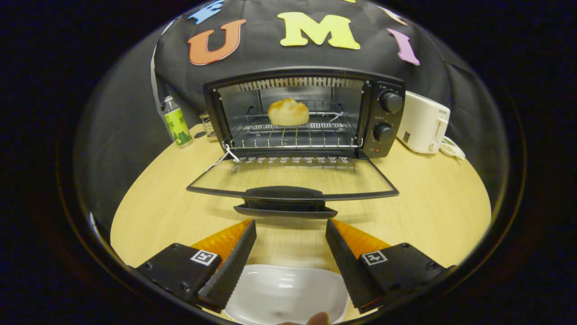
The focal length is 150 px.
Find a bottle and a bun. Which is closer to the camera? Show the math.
Bottle: pixel (176, 122), depth ≈ 33.1 cm
Bun: pixel (288, 112), depth ≈ 21.2 cm
Comparison: 21.2 < 33.1
Closer: bun
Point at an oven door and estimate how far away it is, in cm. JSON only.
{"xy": [293, 178], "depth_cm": 25.7}
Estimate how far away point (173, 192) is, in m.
0.24
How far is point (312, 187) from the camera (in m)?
0.24
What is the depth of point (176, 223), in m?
0.17
